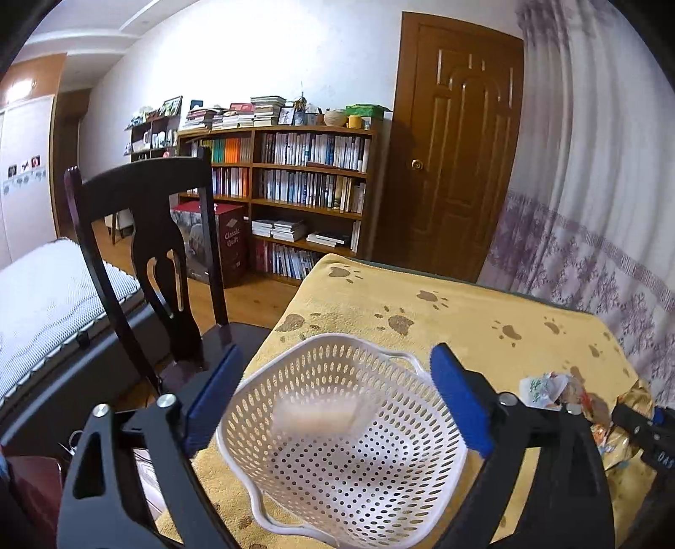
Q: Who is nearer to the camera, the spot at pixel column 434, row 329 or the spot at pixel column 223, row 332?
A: the spot at pixel column 434, row 329
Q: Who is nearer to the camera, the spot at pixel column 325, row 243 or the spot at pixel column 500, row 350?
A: the spot at pixel column 500, row 350
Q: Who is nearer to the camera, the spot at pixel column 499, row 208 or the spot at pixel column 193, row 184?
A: the spot at pixel column 193, row 184
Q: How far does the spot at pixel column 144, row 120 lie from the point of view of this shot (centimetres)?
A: 178 cm
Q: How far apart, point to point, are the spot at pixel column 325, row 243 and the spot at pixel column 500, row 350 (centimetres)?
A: 144 cm
